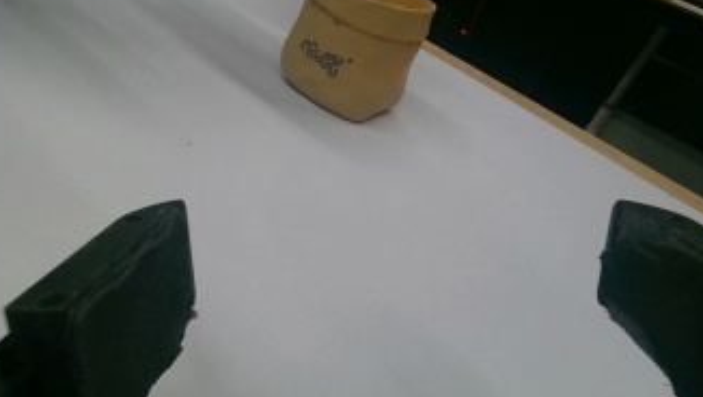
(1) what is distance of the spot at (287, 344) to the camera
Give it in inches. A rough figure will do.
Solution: 6 in
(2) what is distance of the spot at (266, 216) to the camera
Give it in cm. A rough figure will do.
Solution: 21 cm
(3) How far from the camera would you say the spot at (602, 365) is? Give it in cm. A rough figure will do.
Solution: 20 cm
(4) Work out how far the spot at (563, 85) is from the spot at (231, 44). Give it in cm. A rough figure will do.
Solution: 152 cm
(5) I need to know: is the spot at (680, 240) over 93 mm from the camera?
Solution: no
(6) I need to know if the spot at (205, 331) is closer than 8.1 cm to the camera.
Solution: no
